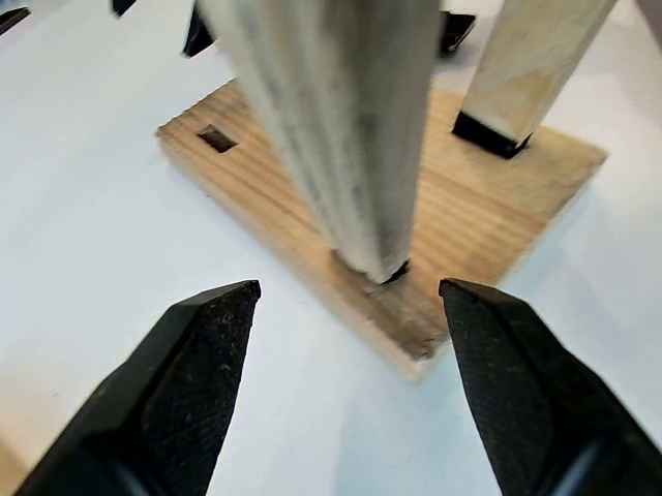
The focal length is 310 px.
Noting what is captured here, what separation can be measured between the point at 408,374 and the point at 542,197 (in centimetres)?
11.5

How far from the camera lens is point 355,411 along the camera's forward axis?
0.447 ft

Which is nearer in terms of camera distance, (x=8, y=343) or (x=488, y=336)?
(x=488, y=336)

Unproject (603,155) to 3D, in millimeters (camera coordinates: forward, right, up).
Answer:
(174, 147, 63)

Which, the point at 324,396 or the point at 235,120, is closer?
the point at 324,396

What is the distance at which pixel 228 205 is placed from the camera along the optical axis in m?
0.20

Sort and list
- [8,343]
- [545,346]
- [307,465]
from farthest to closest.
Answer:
[8,343] → [307,465] → [545,346]

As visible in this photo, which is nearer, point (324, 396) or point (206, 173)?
point (324, 396)

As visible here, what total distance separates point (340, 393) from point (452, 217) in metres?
0.10

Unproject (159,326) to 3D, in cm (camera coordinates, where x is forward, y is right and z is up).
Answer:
(6.6, -3.8, -1.2)

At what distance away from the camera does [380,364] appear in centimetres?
14.5

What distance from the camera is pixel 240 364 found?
0.09m

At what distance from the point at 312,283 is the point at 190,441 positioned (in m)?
0.11

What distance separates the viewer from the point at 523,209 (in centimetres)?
16.0

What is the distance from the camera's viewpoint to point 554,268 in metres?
0.16

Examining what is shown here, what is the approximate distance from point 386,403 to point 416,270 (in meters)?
0.06

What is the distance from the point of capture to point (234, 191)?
189mm

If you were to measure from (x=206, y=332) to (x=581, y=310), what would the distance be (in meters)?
0.16

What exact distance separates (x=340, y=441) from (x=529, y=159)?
0.581 ft

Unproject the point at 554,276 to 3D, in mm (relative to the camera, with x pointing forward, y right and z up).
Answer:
(157, 108, -4)

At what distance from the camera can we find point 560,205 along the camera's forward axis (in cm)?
16.0

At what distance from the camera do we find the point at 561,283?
0.507 ft

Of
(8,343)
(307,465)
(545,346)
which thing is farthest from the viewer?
(8,343)
